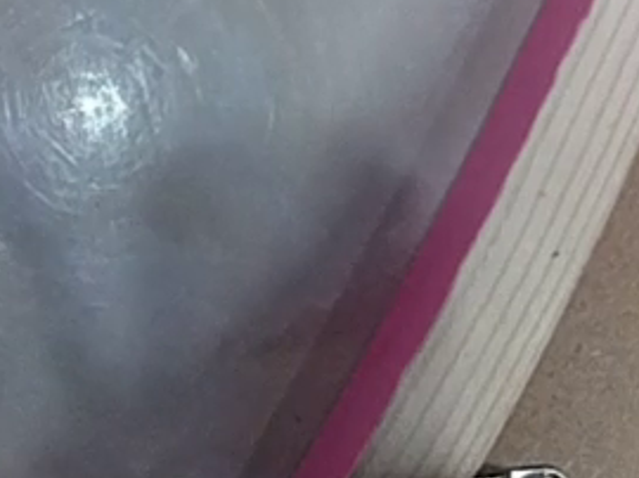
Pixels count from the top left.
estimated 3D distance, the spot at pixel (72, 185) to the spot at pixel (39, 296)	1.5 centimetres
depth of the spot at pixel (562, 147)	10.7 centimetres
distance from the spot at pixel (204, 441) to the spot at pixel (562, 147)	6.1 centimetres
